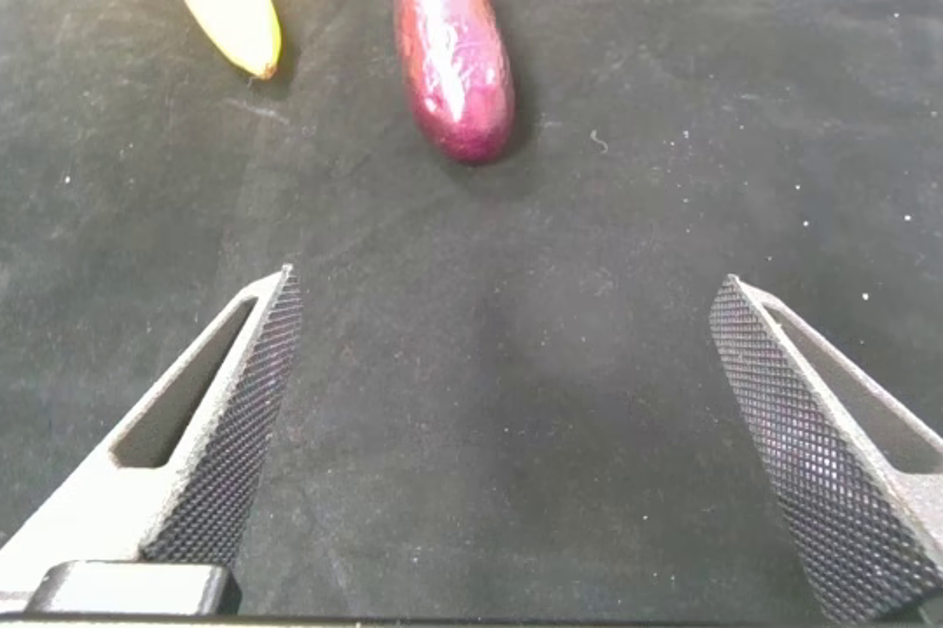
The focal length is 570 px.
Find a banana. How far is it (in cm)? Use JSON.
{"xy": [241, 27], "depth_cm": 24.5}
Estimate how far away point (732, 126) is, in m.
0.246
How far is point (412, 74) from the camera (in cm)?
22.2
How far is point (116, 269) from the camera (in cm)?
22.1
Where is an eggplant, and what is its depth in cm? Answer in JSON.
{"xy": [446, 28], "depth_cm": 21.5}
